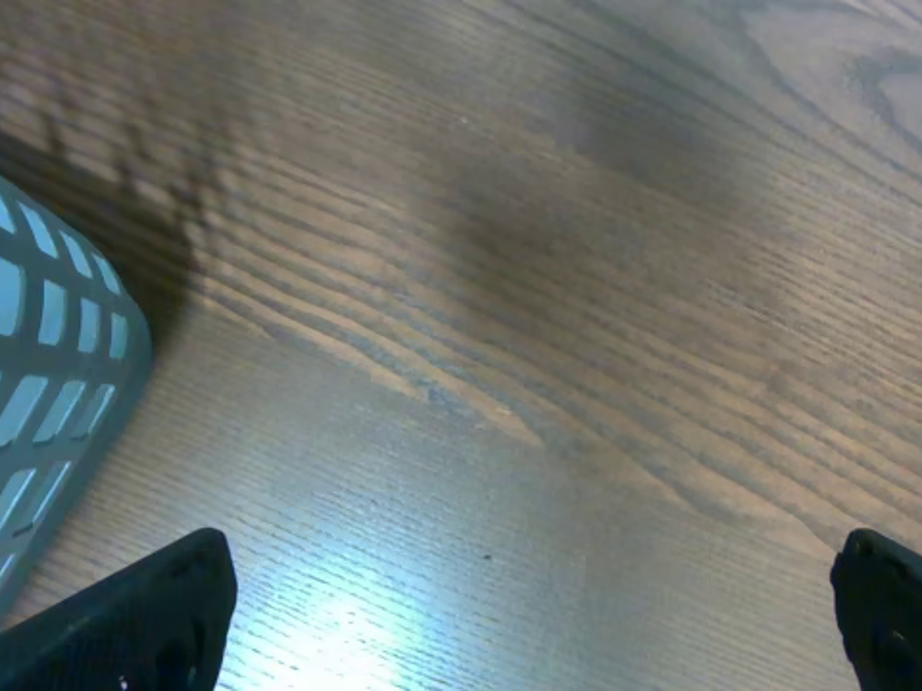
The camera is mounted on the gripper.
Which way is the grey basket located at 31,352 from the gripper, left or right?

Confirmed: left.

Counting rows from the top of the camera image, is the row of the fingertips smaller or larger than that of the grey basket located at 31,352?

The row number is larger for the fingertips.

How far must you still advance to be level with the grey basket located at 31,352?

Approximately 9.4 cm.

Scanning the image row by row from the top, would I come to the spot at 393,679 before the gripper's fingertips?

No.

